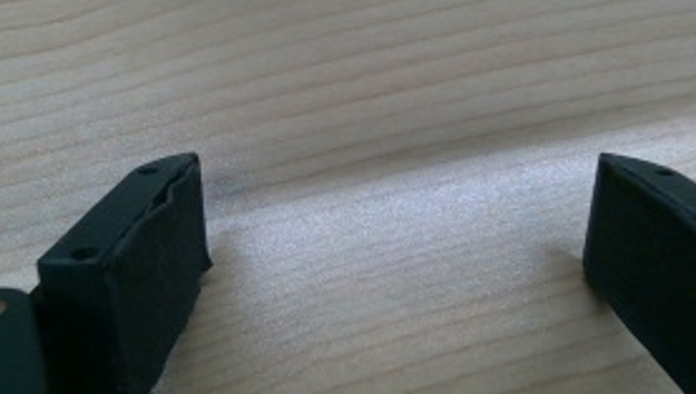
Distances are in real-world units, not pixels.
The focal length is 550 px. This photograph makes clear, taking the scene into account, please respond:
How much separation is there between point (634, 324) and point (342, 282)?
0.049m

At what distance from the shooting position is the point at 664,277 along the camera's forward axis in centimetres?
7.3

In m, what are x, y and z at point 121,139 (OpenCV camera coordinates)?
(-0.050, -0.013, 0.119)

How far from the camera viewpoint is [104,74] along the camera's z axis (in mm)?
127

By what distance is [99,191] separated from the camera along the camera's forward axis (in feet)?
0.375

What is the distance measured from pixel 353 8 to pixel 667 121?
7.8cm

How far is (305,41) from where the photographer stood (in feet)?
0.430

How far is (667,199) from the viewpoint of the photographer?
70 mm

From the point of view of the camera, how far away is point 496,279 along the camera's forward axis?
0.348 feet

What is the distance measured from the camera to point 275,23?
133 millimetres

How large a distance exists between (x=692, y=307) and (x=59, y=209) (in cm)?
11.2

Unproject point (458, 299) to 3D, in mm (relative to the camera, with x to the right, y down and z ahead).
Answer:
(21, 19, 104)

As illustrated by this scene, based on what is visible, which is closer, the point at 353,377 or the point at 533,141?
the point at 353,377

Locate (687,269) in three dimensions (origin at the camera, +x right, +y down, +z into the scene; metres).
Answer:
(0.042, 0.009, 0.069)

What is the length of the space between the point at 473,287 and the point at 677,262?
0.041m

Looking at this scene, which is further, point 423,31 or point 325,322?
point 423,31

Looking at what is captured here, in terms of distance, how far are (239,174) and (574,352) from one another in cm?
7.3

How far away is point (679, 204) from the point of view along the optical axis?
0.227 ft

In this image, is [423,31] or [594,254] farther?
[423,31]

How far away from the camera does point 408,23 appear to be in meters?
0.133

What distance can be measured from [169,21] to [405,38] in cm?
5.9
